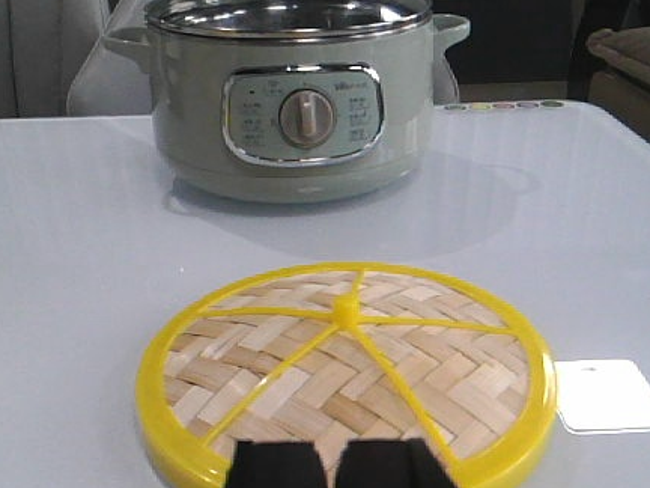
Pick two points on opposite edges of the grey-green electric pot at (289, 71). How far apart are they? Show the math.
Real size ≈ 24.2 cm
Opposite edges: (143, 28), (428, 135)
Size in the image = √((428 − 143)² + (135 − 28)²) = 304 px
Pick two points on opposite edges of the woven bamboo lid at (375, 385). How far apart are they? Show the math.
Real size ≈ 21.1 cm
Opposite edges: (137, 384), (554, 386)
Size in the image = √((554 − 137)² + (386 − 384)²) = 417 px
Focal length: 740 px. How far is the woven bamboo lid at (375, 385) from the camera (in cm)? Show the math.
Depth = focal length × real size / size in the image = 740 × 21.1 / 417 = 37.4 cm
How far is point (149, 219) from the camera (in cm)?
60.5
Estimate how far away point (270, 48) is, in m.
0.530
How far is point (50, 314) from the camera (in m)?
0.480
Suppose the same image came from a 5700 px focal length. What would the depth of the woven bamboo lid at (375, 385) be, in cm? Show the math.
Depth = focal length × real size / size in the image = 5700 × 21.1 / 417 = 288.4 cm
